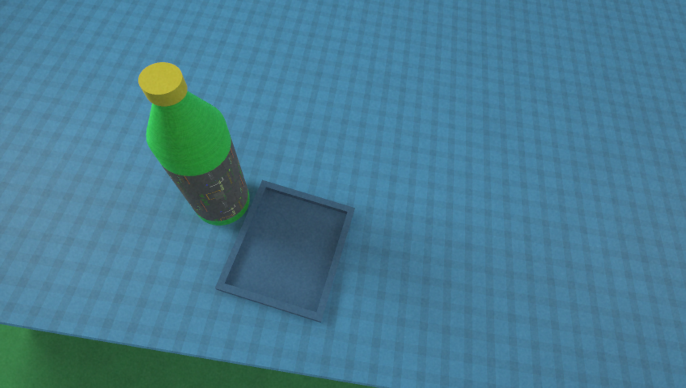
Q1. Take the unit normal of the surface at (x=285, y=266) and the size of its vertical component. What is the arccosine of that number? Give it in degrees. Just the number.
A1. 0

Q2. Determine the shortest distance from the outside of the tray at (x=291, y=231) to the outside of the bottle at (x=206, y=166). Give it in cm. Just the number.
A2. 0.6

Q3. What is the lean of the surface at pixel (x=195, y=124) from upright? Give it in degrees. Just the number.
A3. 26

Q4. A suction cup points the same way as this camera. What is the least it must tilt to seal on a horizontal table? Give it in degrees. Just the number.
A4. 25

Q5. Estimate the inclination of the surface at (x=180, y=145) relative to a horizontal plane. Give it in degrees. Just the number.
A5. 64

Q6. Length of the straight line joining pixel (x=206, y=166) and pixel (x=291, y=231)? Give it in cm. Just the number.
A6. 15.3

